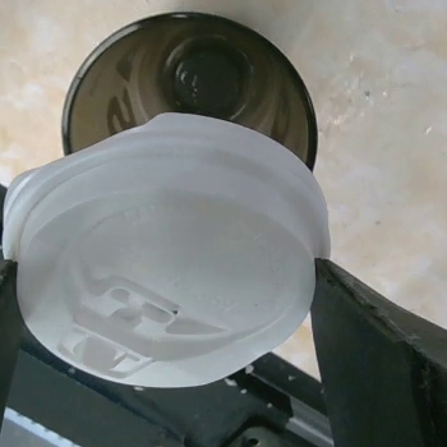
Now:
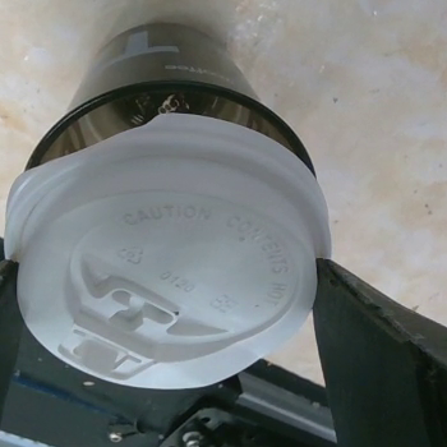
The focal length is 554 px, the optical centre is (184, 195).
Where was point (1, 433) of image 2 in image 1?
[53, 437]
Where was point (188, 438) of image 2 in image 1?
out of view
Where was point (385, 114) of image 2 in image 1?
[417, 108]
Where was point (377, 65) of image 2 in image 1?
[405, 60]
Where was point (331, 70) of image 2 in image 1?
[361, 65]
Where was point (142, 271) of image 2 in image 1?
moved
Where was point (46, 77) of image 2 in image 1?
hidden
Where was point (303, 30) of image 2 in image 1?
[331, 26]
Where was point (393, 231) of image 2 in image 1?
[440, 236]
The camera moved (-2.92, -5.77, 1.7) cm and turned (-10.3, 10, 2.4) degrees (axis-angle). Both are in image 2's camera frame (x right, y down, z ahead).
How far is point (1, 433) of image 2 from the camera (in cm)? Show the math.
In image 1: (53, 437)
Lens distortion: small
With the camera's turn undone = (53, 437) rotated by (10.3, -10, -2.4) degrees = (-35, 343)
Shift in y = 343 - 433 = -90 px
Pixels from centre = 343 - 195 = 148 px
Depth = (focal length * move down - pixels from centre * move ahead) / shift = (554 * (-5.77) - 148 * 1.7) / (-90) = (-3196.58 - 251.6) / (-90) = -3448.18 / (-90) = 38.3 cm
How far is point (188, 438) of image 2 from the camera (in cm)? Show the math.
In image 1: out of view, so can't triangulate
Depth by eye ≈ 38.8 cm
